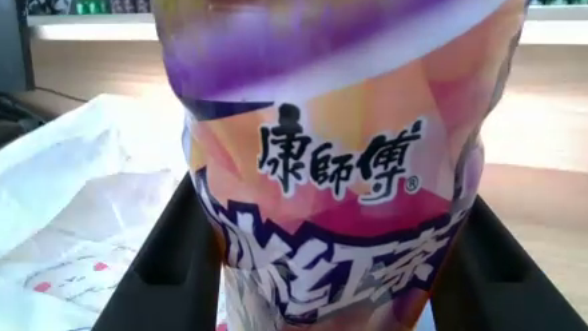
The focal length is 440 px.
Q: Depth reading at pixel [344, 99] in meters? Just the number.
A: 0.061
Q: Which one is closer up, pixel [561, 194] or pixel [312, 136]?
A: pixel [312, 136]
Q: Calculate the distance from pixel [406, 260] to pixel [350, 288]. [meters] Just the number.
A: 0.012
Q: What's the spatial distance between pixel [376, 192] and pixel [344, 99] in meters? Just the number.
A: 0.018
